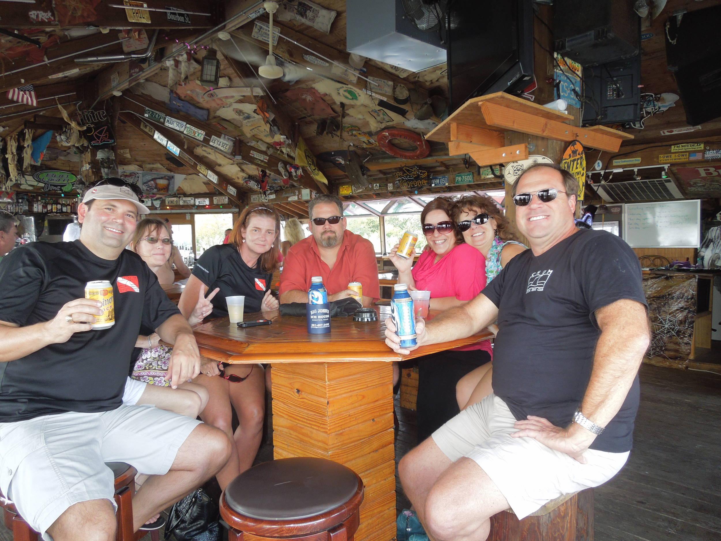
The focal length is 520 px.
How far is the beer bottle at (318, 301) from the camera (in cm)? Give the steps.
Edges: (318, 276), (318, 333)
Physical span ≈ 19.8 cm
Span in the image = 333 - 276 = 57 px
Depth = focal length × physical span / span in the image = 520 × 19.8 / 57 = 180.6 cm
